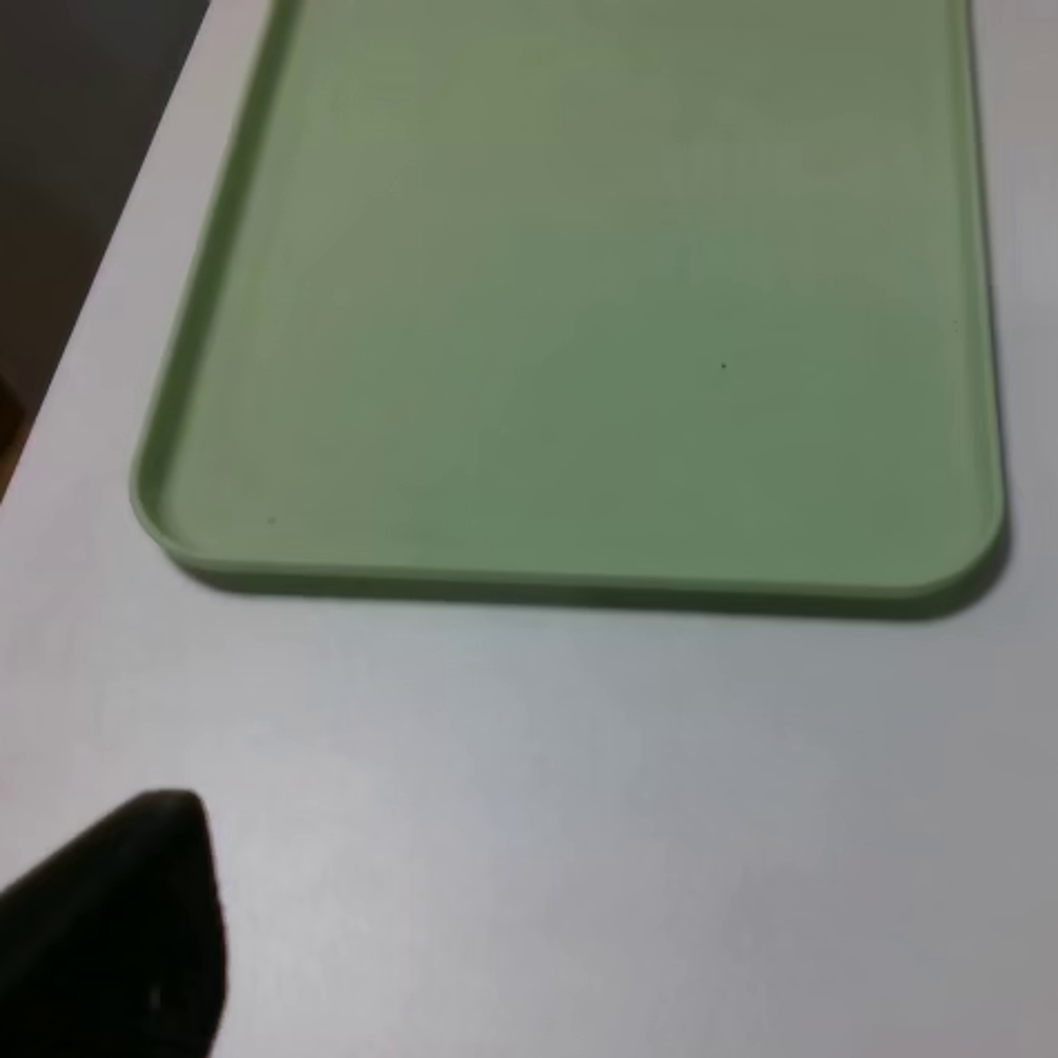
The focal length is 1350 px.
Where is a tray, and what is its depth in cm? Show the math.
Pixel: (586, 299)
Opposite edges: (183, 305), (985, 305)
Size in pixels = 985 - 183 = 802 px
True size ≈ 25.9 cm
Depth = focal length × true size / size in pixels = 1350 × 25.9 / 802 = 43.6 cm
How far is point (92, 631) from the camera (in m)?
0.39
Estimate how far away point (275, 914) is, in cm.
34.4
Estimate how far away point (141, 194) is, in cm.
47.6
